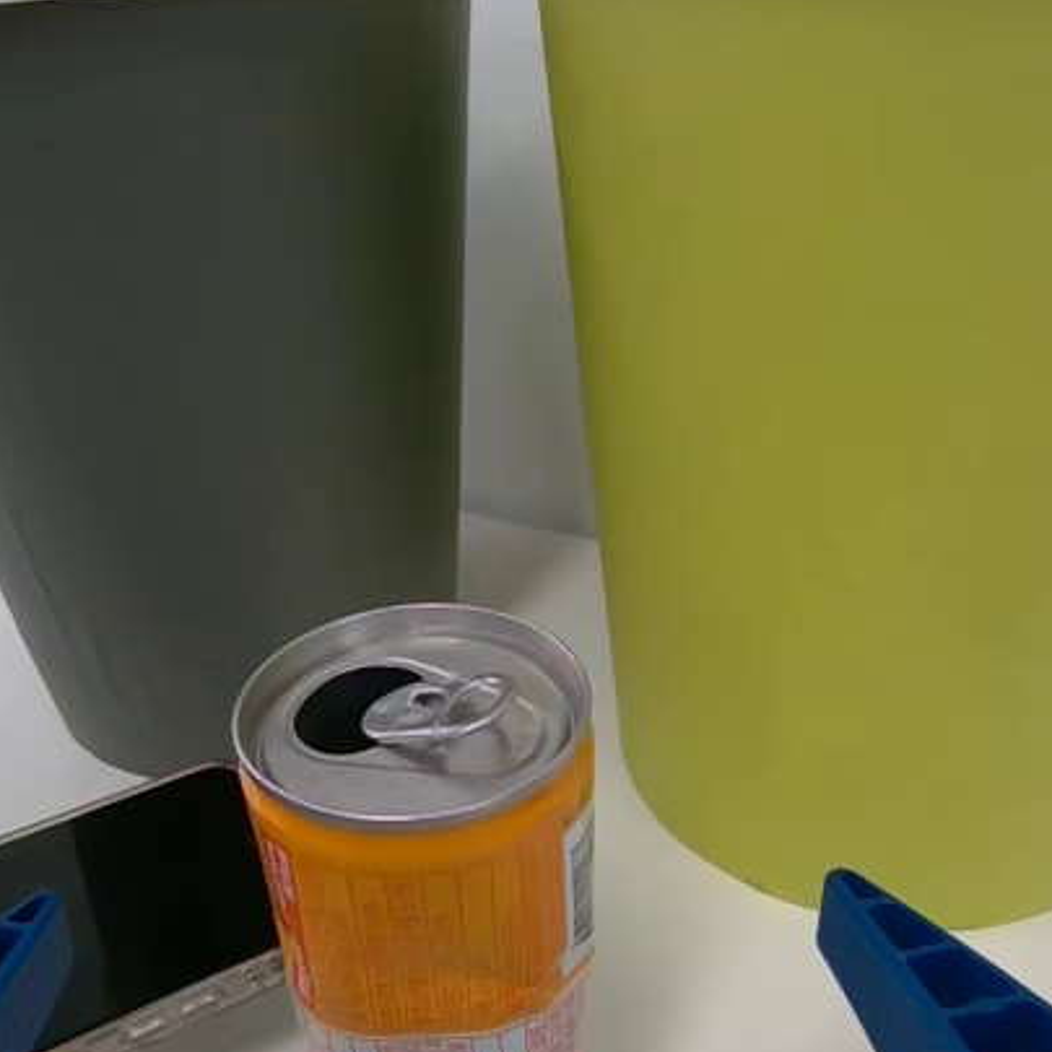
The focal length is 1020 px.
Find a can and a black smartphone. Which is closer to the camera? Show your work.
Can: pixel (424, 829), depth ≈ 13.0 cm
Black smartphone: pixel (162, 910), depth ≈ 24.2 cm
Compare the depths: 13.0 < 24.2
Answer: can
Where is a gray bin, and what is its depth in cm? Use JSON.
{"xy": [188, 338], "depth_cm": 25.1}
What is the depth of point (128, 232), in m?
0.23
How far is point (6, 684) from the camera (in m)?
0.41
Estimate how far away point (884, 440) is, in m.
0.19
